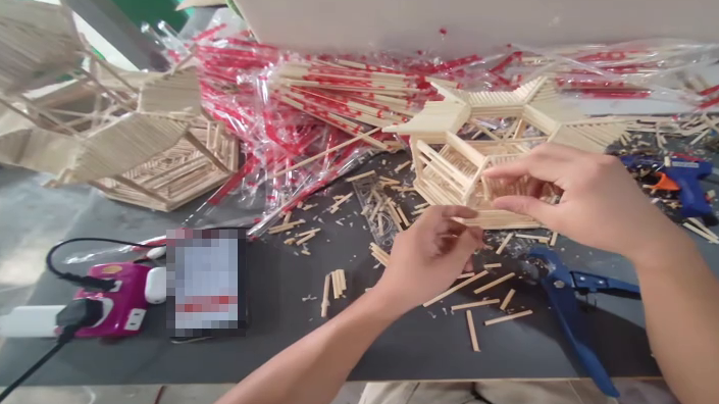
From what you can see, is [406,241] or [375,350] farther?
[375,350]

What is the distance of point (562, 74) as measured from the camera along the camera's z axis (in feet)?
1.589

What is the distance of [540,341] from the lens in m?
0.270

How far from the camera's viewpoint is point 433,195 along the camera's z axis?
1.317ft

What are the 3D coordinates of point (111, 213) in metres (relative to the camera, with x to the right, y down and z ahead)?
(-0.317, 0.027, 0.503)

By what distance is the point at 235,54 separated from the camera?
0.629 meters

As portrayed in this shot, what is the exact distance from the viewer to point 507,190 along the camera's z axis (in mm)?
279

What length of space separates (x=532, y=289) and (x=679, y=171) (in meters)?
0.274

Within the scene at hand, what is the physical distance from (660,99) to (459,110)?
1.203ft

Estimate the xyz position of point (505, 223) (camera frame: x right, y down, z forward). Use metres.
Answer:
(0.171, 0.032, 0.357)

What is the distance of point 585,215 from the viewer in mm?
204

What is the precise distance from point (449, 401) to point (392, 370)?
13.6cm

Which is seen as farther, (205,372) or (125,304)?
(125,304)

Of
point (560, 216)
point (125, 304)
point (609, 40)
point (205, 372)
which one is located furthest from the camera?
point (609, 40)

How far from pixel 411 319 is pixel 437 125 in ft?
0.875

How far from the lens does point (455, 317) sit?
30.5cm

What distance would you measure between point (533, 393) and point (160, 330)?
428mm

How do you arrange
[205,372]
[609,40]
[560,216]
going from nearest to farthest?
[560,216] < [205,372] < [609,40]

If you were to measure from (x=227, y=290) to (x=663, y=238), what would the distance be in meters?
0.406

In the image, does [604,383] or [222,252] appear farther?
[222,252]

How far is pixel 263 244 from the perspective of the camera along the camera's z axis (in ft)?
1.378

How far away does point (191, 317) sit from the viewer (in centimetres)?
36.9

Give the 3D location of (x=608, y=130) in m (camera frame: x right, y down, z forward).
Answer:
(0.246, -0.097, 0.297)
